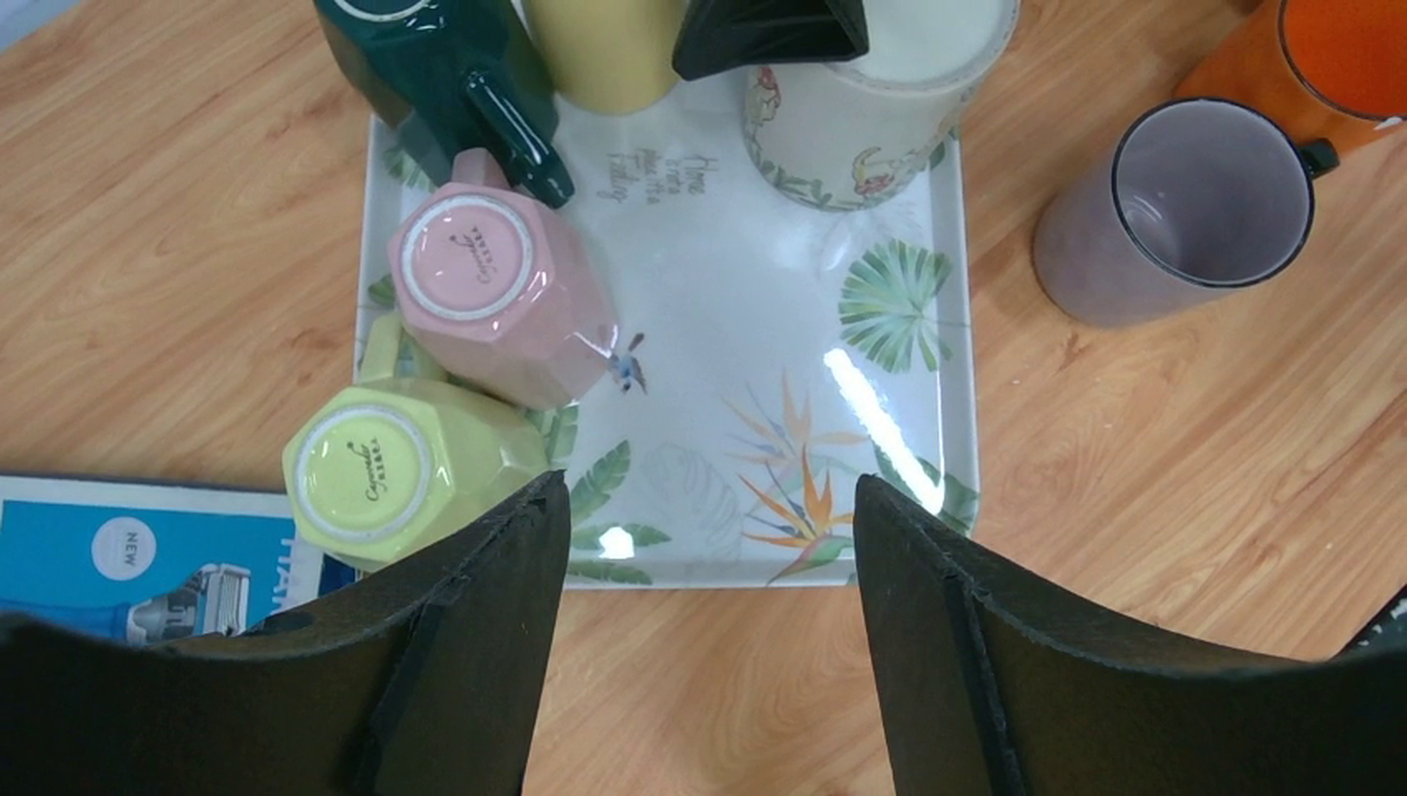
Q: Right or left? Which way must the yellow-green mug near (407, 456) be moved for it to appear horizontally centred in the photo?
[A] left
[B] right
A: [B] right
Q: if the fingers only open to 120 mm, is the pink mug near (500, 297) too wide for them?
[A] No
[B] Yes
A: [A] No
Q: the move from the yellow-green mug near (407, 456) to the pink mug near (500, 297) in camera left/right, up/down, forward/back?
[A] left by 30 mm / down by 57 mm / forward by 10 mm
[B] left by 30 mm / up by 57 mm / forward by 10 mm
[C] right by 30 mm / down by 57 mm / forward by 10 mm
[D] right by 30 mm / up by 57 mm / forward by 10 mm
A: [D] right by 30 mm / up by 57 mm / forward by 10 mm
